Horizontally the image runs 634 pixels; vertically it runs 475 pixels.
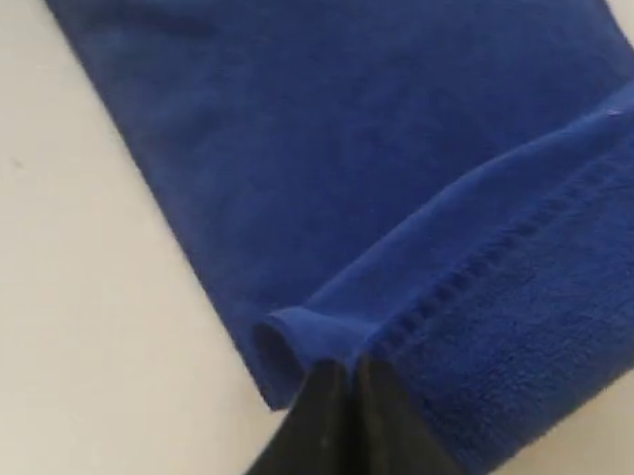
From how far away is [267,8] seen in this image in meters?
0.366

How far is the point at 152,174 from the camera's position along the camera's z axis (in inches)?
13.47

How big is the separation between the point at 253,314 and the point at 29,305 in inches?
4.15

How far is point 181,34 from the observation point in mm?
355

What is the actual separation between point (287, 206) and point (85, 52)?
13.0cm

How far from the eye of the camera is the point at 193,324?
1.093 feet

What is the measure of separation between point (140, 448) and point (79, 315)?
0.225 feet

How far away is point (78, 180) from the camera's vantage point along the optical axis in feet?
1.125

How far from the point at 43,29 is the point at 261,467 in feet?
1.105

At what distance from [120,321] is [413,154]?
172 millimetres

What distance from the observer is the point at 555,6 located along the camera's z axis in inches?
15.59

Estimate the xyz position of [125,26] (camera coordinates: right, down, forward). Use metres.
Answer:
(-0.099, -0.109, 0.352)

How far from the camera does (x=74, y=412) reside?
1.041 feet

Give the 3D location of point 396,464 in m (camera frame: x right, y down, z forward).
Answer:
(0.010, 0.028, 0.082)

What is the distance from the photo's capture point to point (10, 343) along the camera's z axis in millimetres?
322

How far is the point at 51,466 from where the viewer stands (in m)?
0.312

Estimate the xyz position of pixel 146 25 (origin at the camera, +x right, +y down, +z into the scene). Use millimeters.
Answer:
(-88, -110, 353)

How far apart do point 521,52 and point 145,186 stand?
22.4cm
